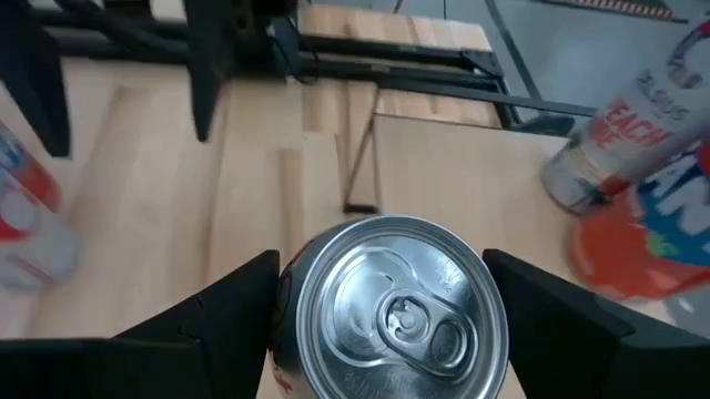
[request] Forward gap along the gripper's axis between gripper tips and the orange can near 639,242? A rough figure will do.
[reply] Approx. 8 centimetres.
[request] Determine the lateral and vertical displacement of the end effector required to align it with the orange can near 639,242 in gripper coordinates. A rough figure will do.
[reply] Right: 15 centimetres, down: 3 centimetres.
